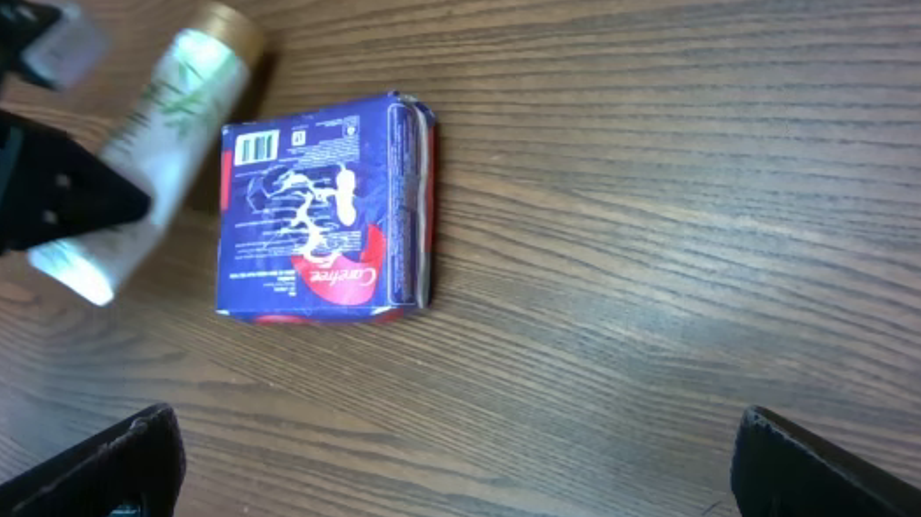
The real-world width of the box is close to 13 cm.
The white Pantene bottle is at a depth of 36 cm.
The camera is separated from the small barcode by 34 cm.
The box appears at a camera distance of 31 cm.
